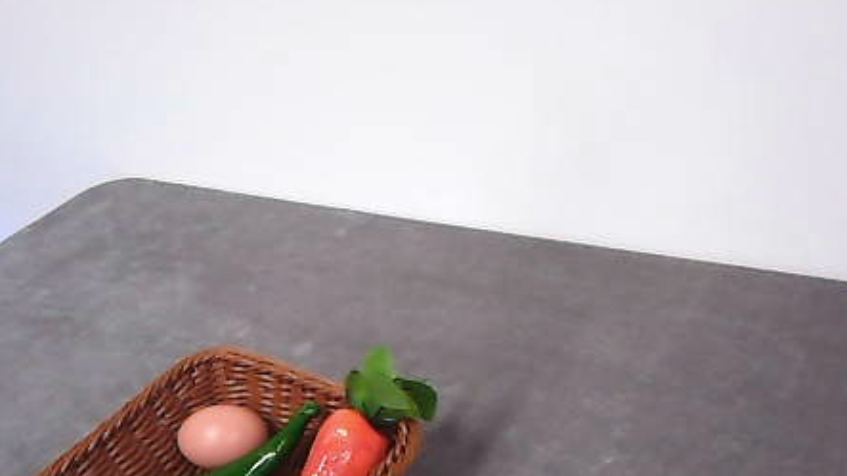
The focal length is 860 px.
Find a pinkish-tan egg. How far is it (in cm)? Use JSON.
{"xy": [217, 436], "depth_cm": 53.3}
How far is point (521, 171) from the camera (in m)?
0.729
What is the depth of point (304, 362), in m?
0.668
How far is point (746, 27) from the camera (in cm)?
57.1
